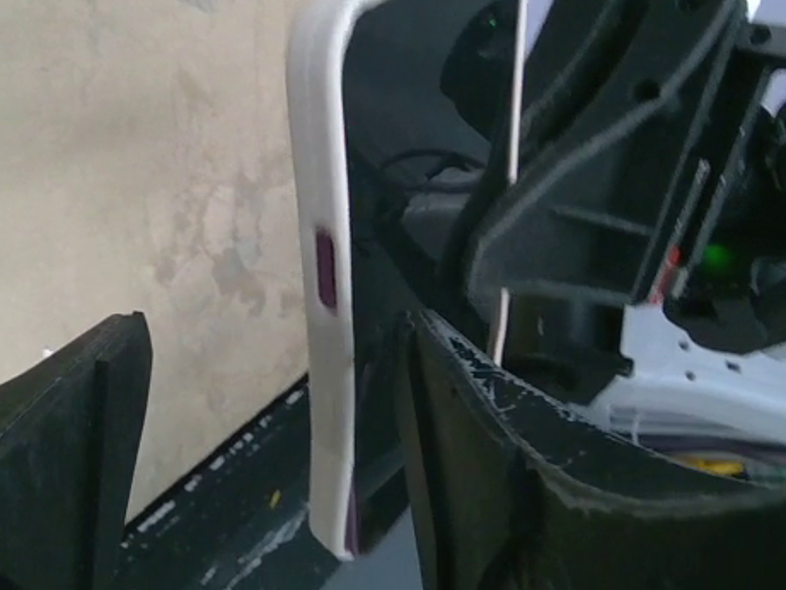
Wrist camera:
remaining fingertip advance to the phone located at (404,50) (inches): 1.4
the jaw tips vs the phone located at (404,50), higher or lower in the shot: lower
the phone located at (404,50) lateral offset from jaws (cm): 2.5 to the right
